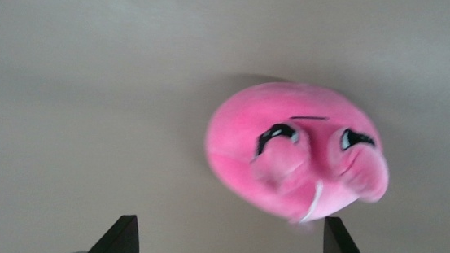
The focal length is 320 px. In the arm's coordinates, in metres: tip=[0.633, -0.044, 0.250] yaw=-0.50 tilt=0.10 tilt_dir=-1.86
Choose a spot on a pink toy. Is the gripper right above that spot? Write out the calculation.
Pink toy: at (289, 145)
Where the gripper would land: (236, 153)
Offset right in the picture: about 0.042 m
Offset up in the picture: about 0.024 m
Picture right, in the arm's axes = (cos(yaw), sin(yaw)) = (cos(-0.50), sin(-0.50)) = (0.878, -0.479)
Picture up, in the arm's axes = (-sin(yaw), cos(yaw)) = (0.479, 0.878)
Move = offset right * picture right + offset up * picture up = 0.042 * (0.878, -0.479) + 0.024 * (0.479, 0.878) = (0.048, 0.001) m
Target = tip + move = (0.633, -0.044) + (0.048, 0.001) = (0.681, -0.043) m
Length of the move = sqrt(0.048^2 + 0.001^2) = 0.048 m
Lined up (within 0.02 m)? 0.048 >= 0.02, so no
